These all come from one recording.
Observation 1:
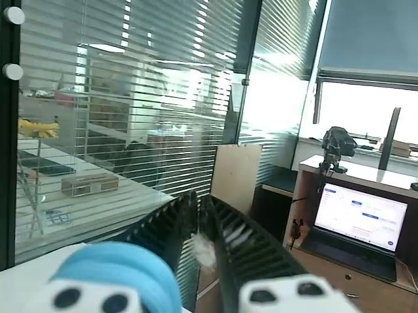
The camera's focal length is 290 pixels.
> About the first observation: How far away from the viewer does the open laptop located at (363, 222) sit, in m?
~1.25 m
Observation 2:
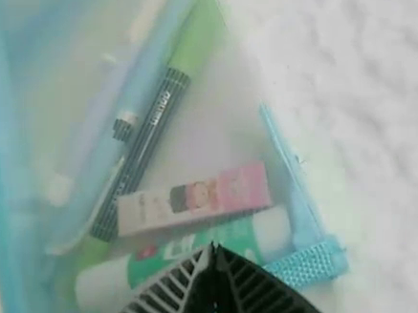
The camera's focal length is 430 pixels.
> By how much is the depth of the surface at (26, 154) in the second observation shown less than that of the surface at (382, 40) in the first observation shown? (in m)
1.64 m
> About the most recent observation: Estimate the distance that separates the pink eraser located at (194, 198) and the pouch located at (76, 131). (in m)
~0.07 m
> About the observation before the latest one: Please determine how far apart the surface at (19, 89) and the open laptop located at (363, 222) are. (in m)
~1.28 m
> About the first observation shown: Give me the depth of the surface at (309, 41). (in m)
~1.82 m
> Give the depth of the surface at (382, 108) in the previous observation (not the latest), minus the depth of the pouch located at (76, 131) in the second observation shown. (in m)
1.80 m
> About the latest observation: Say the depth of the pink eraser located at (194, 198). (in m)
~0.15 m
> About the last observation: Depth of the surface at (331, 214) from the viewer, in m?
~0.15 m
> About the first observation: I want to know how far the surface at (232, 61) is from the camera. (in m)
~1.20 m
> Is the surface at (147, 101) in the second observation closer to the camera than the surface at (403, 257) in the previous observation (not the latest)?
Yes
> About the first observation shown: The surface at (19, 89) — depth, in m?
~0.59 m
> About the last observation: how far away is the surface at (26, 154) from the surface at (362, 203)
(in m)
~0.14 m
